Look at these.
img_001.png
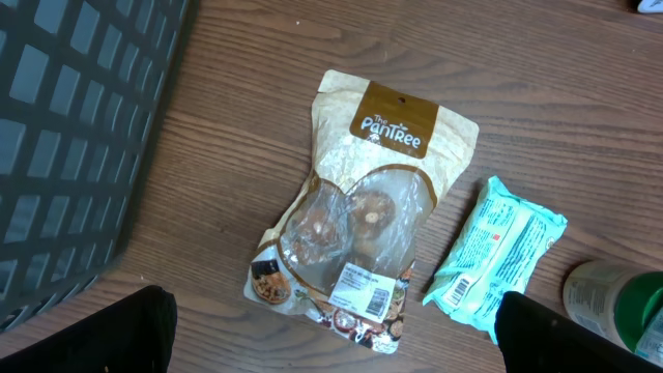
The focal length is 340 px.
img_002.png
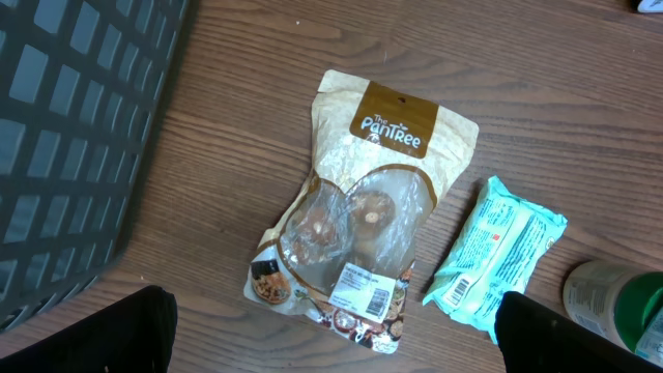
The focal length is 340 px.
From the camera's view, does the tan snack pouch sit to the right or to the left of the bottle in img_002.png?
left

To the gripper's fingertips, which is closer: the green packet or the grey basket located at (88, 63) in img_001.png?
grey basket

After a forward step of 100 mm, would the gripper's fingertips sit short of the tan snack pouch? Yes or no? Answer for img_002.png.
yes

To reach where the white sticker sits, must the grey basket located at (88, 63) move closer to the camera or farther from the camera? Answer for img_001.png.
farther

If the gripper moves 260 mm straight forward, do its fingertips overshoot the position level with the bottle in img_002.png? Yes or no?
yes

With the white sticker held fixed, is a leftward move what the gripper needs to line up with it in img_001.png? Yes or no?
no

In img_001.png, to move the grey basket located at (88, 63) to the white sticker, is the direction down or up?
down

